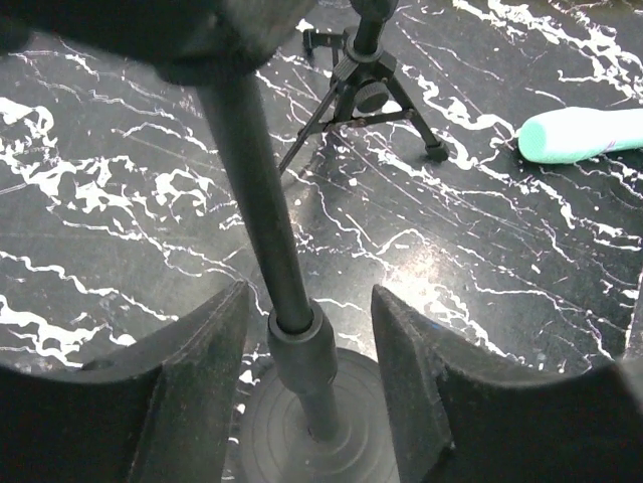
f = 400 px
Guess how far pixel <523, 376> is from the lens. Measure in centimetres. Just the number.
6.1
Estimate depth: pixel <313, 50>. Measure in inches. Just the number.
13.7
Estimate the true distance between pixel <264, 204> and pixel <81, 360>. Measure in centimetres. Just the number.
24.5
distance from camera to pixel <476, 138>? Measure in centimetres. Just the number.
34.6
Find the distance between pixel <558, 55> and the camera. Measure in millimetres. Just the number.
382
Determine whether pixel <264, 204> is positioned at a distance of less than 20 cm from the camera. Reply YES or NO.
YES
